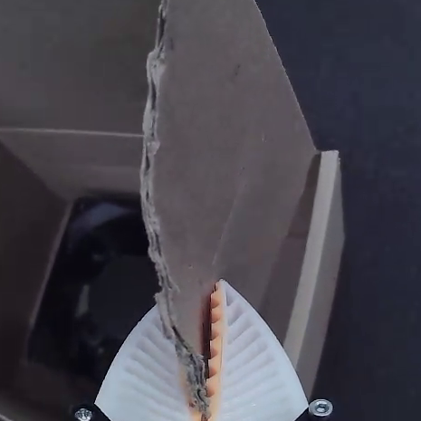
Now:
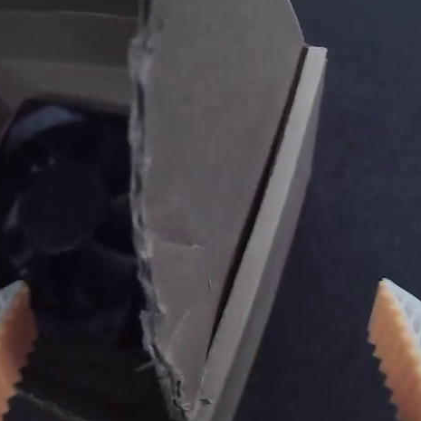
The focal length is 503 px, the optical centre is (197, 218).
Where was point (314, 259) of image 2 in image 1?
[354, 341]
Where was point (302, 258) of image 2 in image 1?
[344, 340]
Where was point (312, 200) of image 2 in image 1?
[354, 286]
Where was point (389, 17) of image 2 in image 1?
out of view
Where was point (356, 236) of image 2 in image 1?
[392, 318]
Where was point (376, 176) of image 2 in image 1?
[412, 258]
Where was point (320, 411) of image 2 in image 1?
out of view
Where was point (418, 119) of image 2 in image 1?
out of view
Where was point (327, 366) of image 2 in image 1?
out of view
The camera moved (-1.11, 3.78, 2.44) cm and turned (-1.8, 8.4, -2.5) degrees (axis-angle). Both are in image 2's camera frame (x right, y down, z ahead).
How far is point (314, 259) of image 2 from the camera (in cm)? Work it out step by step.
In image 1: (354, 341)
Lens distortion: too large to triangulate
Depth by eye ≈ 21.4 cm
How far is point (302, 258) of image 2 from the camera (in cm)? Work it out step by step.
In image 1: (344, 340)
Lens distortion: too large to triangulate
Depth by eye ≈ 21.5 cm
